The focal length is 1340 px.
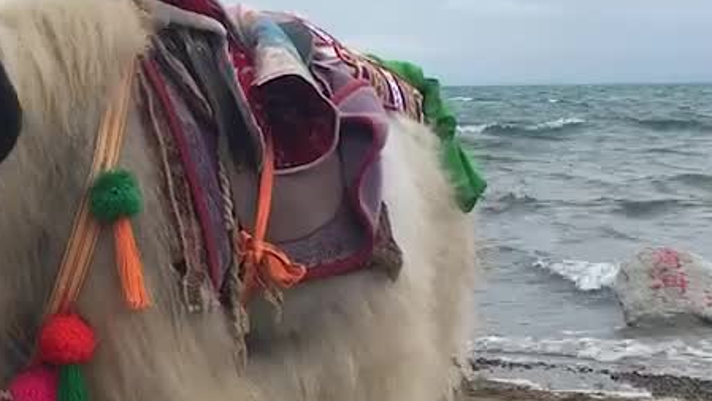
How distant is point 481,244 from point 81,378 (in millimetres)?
2328

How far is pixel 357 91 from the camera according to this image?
8.63ft

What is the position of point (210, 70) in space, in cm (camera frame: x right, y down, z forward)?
(-25, -22, 229)

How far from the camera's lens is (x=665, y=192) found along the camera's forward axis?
13354 millimetres

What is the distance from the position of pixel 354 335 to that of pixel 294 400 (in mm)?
163

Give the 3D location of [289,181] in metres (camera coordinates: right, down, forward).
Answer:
(-0.12, -0.03, 2.33)

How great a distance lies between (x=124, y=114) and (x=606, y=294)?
6250 millimetres

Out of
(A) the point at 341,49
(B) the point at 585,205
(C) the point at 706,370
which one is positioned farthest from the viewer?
(B) the point at 585,205

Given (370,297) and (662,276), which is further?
(662,276)

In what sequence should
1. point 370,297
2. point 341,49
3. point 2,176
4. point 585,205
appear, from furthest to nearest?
1. point 585,205
2. point 341,49
3. point 370,297
4. point 2,176

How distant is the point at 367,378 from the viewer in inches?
99.0

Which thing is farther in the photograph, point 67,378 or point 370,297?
point 370,297

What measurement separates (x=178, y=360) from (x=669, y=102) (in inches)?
1362

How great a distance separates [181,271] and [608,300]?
6.01m

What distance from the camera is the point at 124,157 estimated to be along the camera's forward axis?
6.86 ft

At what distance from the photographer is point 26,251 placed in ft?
6.74

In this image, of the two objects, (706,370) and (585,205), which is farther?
(585,205)

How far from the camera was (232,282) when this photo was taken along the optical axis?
218 cm

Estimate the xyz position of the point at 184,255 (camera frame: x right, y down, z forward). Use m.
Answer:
(-0.27, 0.09, 2.11)

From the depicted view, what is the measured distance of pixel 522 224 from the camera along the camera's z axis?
1117 centimetres

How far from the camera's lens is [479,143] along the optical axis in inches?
782

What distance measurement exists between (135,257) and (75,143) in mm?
215

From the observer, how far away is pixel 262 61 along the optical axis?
7.94 ft
